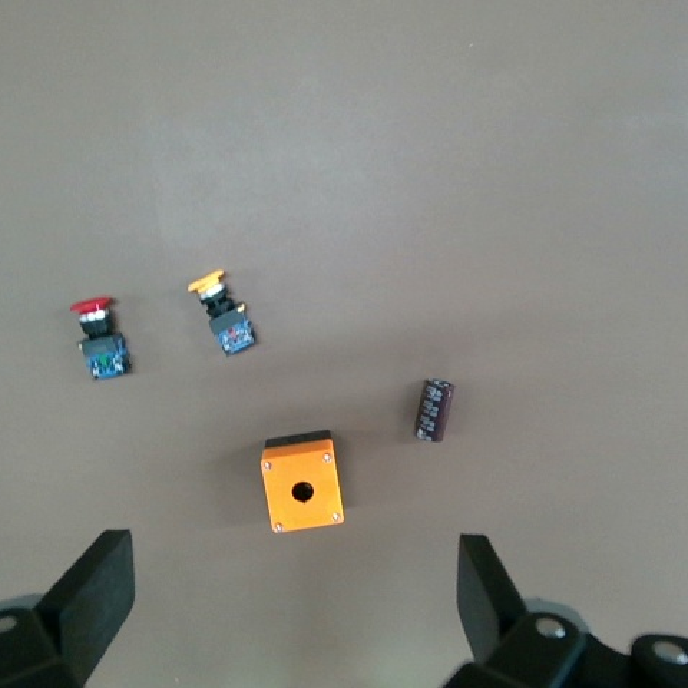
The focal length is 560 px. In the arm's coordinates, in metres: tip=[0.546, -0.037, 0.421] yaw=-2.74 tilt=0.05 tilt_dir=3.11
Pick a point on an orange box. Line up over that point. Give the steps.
Orange box: at (297, 462)
Spot straight below the gripper: (304, 348)
Gap right in the image ≈ -0.009 m
Gap up in the image ≈ -0.105 m
Image right, in the arm's axes = (cos(yaw), sin(yaw)) = (cos(-2.74), sin(-2.74)) = (-0.920, -0.391)
Image up, in the arm's axes = (-sin(yaw), cos(yaw)) = (0.391, -0.920)
Move = gap right × image right + gap up × image up = -0.009 × (-0.920, -0.391) + (-0.105) × (0.391, -0.920) = (-0.033, 0.100) m
Target = tip + move = (0.546, -0.037) + (-0.033, 0.100) = (0.513, 0.063) m
Distance to move = √((-0.033)² + 0.100²) = 0.105 m
Lined up to begin with (within 0.02 m)? 0.105 ≥ 0.02, so no
